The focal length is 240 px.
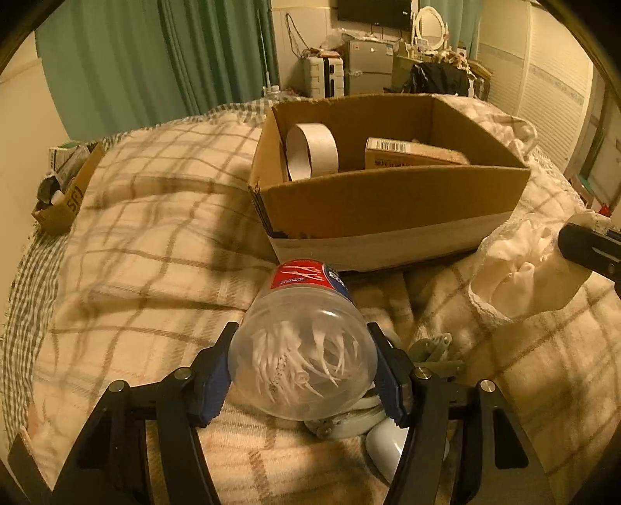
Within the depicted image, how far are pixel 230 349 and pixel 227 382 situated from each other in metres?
0.015

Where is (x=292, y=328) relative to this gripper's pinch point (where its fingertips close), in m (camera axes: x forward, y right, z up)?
(-0.041, -0.003, 0.011)

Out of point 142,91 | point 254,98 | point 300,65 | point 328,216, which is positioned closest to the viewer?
point 328,216

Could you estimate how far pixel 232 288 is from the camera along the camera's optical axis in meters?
0.156

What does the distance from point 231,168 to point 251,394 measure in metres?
0.261

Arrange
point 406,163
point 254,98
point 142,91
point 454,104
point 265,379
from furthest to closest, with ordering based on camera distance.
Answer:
point 254,98 > point 142,91 > point 454,104 > point 406,163 > point 265,379

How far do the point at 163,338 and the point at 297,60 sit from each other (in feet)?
7.765

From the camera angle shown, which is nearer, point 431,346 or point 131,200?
point 431,346

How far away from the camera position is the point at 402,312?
0.183m

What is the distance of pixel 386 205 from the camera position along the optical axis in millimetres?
134

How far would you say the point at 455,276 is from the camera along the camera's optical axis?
168mm

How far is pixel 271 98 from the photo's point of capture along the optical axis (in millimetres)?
1381

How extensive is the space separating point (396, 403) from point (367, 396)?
0.222ft

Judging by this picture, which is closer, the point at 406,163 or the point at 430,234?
the point at 430,234

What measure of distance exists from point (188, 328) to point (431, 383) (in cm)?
12.9

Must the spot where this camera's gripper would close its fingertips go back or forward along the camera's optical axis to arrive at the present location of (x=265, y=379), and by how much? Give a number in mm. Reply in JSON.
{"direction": "back", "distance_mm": 42}

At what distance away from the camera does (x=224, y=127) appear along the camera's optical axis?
1.069ft

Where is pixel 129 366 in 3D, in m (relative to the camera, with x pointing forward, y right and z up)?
(0.100, -0.096, -0.056)

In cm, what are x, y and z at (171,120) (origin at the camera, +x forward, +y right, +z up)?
(143.5, -103.0, 115.6)

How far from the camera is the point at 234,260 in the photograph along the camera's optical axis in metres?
0.178

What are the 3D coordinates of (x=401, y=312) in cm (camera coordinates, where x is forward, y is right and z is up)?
(18.3, 8.3, -3.8)

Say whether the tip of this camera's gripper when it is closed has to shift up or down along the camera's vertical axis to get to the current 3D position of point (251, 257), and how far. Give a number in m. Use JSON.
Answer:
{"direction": "up", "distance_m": 0.041}

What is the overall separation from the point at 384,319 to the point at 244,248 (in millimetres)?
128

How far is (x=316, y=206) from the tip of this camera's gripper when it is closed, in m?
0.070

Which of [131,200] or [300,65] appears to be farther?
[300,65]

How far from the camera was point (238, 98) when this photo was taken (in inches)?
70.65

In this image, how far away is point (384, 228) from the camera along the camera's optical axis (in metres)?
0.148
